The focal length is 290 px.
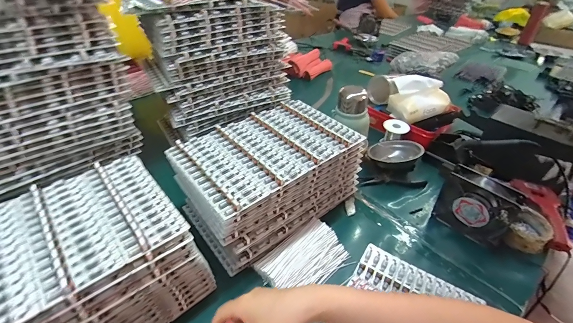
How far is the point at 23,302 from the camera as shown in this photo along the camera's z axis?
0.31 metres

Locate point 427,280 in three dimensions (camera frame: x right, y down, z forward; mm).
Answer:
(235, 197, 479)

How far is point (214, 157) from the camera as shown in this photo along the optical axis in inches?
19.20

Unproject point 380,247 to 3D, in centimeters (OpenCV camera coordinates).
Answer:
(17.4, 15.6, 53.2)

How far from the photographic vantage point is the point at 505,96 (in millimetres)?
903

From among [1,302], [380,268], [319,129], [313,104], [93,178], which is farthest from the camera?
[313,104]

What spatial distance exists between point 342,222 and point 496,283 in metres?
0.27

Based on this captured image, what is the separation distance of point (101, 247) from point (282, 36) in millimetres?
581

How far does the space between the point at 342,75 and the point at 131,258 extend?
122.1 centimetres

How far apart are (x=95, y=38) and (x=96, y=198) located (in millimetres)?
303

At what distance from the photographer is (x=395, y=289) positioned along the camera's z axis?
0.47 m

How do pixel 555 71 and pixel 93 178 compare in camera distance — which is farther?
pixel 555 71

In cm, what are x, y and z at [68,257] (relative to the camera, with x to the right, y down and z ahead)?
(-24.2, 10.6, 34.9)

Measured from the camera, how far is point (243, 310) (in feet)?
1.15

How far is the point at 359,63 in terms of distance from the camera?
4.130 ft

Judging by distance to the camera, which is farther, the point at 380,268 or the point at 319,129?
the point at 319,129

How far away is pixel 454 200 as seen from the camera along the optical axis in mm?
531

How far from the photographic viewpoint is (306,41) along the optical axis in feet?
4.59

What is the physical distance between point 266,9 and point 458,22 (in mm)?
1746

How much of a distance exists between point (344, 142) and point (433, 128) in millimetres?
394

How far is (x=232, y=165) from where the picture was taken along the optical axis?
0.47 m

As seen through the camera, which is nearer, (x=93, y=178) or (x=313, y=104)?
(x=93, y=178)

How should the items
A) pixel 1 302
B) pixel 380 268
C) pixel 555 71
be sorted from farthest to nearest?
pixel 555 71 > pixel 380 268 > pixel 1 302
